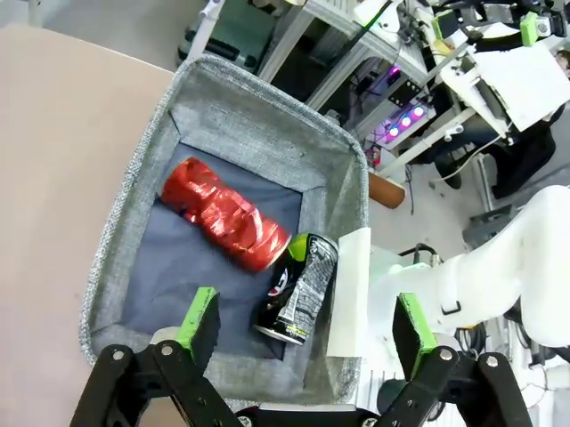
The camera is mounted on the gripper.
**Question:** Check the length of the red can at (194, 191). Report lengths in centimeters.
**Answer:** Roughly 12.4 cm.

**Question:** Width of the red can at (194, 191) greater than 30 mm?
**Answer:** Yes.

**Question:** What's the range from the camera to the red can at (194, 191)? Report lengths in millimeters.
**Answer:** Roughly 282 mm.

